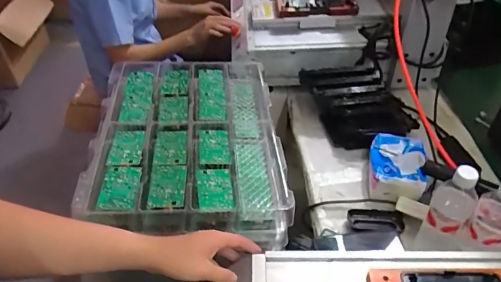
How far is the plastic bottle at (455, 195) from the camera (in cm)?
70.1
